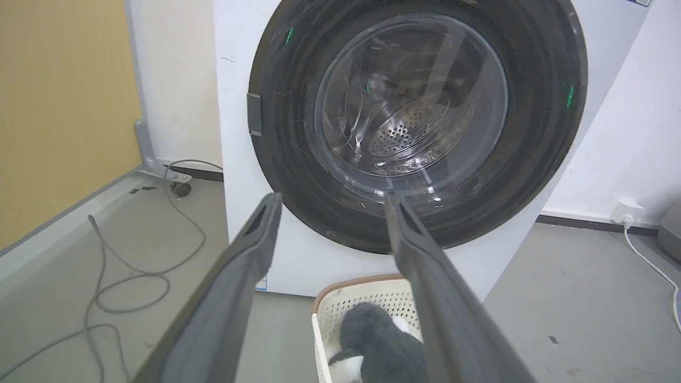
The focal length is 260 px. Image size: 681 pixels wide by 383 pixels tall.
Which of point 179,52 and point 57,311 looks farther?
point 179,52

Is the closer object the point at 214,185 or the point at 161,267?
the point at 161,267

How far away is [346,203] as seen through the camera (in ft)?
1.55

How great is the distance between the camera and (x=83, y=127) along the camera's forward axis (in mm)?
723

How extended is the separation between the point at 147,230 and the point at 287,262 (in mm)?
537

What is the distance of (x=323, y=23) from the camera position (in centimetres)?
33.9

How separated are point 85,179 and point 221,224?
0.42 metres

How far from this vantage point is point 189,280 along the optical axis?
2.203 feet

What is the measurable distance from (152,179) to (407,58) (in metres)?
1.09

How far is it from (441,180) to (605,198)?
112.6cm

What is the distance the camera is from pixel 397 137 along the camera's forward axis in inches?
19.02

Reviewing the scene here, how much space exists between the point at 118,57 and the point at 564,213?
5.893 feet

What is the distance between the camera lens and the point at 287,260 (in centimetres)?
57.8

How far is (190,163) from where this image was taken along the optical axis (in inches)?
41.83

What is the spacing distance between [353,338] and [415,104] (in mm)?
457

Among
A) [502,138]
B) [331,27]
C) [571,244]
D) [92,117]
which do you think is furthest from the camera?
[571,244]

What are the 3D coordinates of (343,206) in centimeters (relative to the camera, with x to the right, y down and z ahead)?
(1.0, 3.7, 47.1)

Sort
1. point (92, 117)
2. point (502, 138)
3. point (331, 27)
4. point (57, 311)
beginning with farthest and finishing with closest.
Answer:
point (92, 117)
point (57, 311)
point (502, 138)
point (331, 27)

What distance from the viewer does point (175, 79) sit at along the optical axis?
906 millimetres

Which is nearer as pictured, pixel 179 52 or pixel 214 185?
pixel 179 52

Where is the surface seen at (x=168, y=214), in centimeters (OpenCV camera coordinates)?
(-57.8, 9.7, 88.0)

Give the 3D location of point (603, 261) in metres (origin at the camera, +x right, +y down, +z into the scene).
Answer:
(1.016, 0.288, 0.945)

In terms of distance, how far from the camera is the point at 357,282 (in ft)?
1.79
